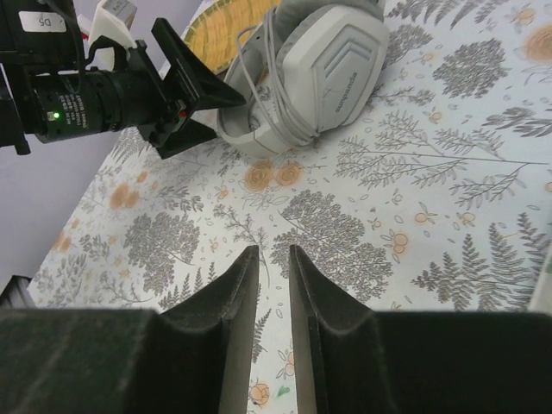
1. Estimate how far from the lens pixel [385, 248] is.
~279 mm.
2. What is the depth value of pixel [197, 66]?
~362 mm.
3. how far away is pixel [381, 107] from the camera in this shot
~335 mm.
